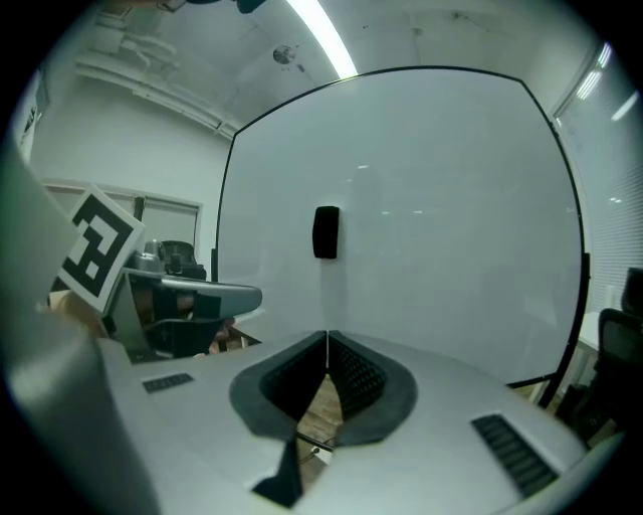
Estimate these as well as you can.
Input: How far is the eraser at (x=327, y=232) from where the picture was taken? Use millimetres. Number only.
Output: 312
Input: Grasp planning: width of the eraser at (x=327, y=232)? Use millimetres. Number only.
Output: 53
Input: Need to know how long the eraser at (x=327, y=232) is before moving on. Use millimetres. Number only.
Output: 110
